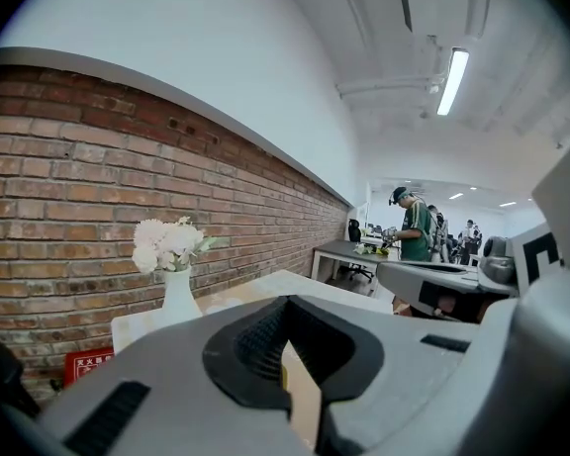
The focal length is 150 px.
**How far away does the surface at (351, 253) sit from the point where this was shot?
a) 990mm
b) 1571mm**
b) 1571mm

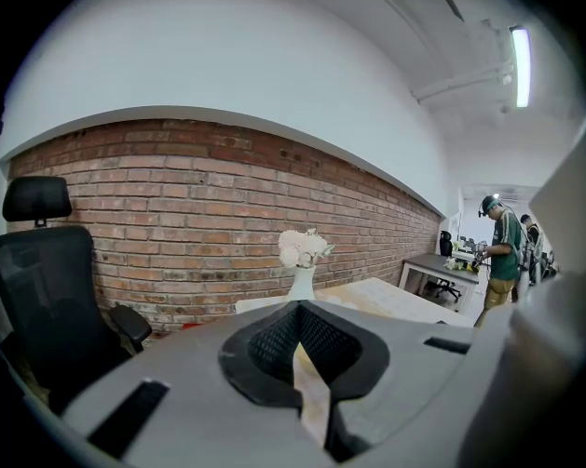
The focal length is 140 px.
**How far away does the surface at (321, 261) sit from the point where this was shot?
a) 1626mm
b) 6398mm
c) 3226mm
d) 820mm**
d) 820mm

